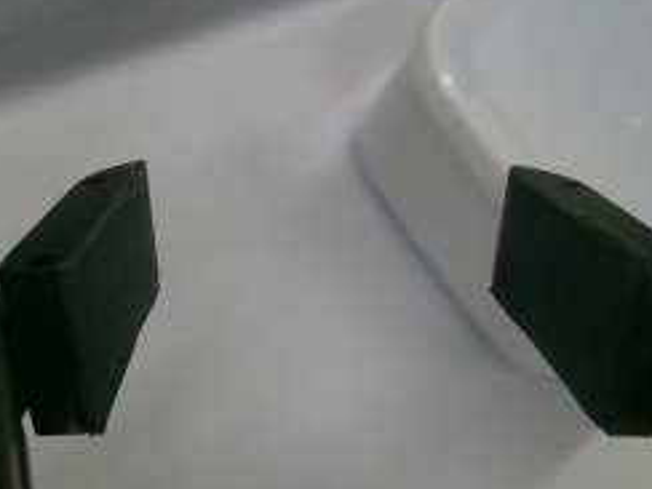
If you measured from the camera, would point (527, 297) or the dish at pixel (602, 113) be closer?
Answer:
point (527, 297)
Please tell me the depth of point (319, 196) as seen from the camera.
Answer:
202 mm
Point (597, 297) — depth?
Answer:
85 mm
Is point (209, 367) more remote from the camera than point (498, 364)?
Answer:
nope
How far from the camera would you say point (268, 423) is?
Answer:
171 mm
